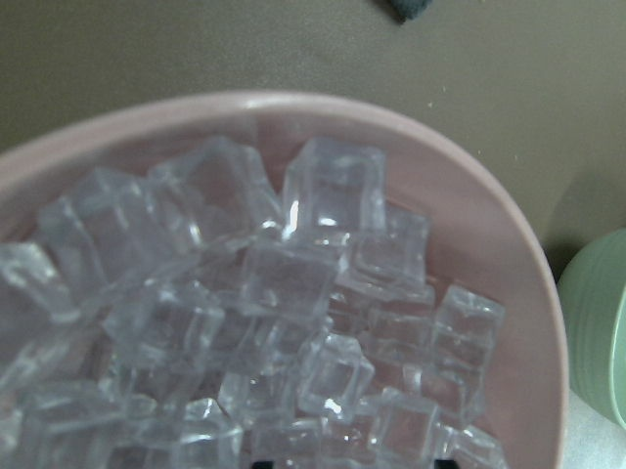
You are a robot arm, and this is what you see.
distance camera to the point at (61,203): 0.11 meters.
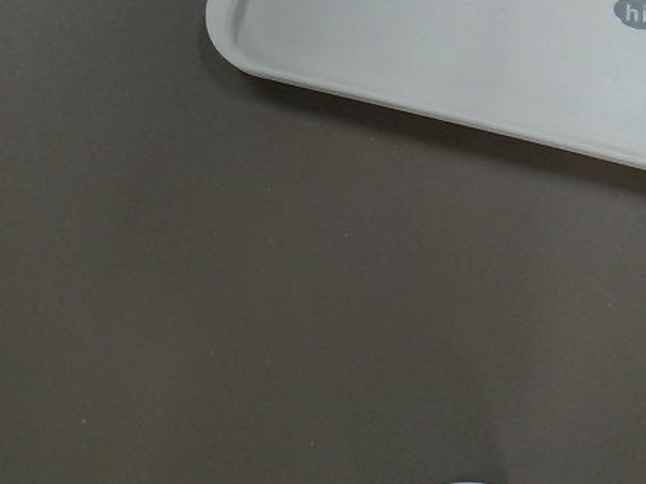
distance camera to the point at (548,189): 0.30 meters.
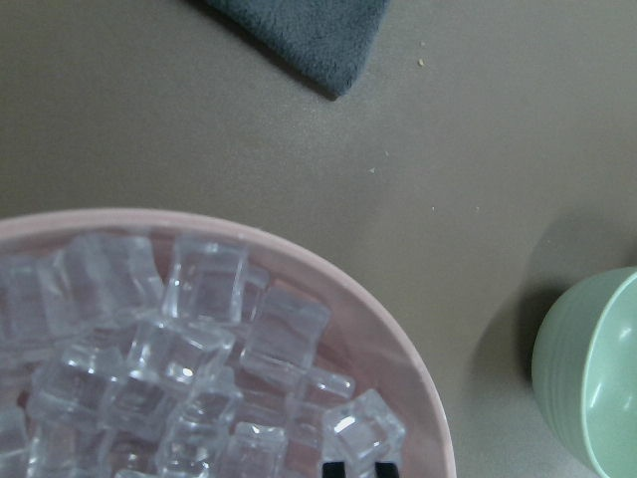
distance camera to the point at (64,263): 0.12 meters.
